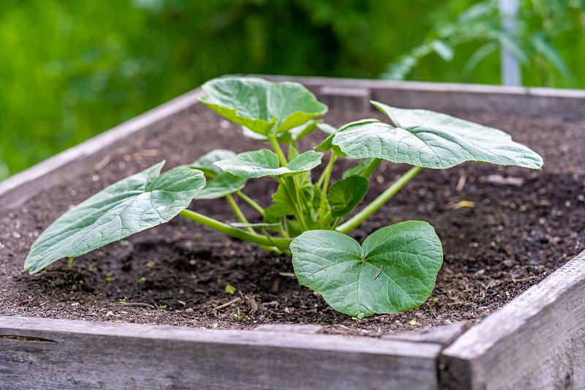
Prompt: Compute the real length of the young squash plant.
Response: 57.3 centimetres, roughly.

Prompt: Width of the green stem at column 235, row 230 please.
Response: Close to 1.1 centimetres.

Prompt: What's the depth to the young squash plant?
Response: About 113.8 centimetres.

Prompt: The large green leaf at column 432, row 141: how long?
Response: About 22.6 centimetres, I think.

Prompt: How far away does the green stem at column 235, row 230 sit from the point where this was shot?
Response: About 114.3 centimetres from the camera.

